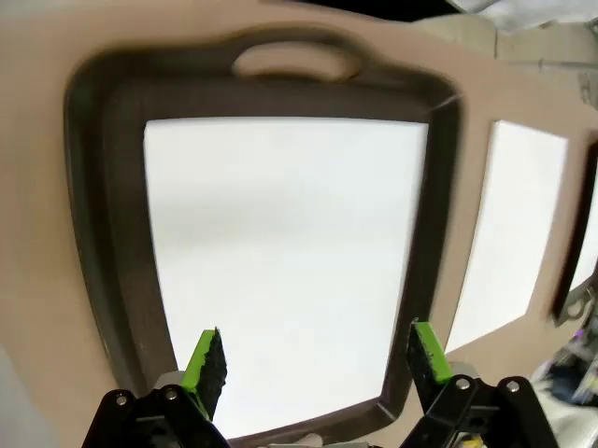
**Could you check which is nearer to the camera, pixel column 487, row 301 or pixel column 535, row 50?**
Pixel column 487, row 301.

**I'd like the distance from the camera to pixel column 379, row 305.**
About 31.5 centimeters.

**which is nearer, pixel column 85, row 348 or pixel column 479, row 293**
Pixel column 85, row 348.

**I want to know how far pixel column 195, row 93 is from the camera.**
About 19.6 centimeters.

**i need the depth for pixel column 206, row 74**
About 18.9 centimeters.

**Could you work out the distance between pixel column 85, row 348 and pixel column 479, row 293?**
About 43.9 centimeters.

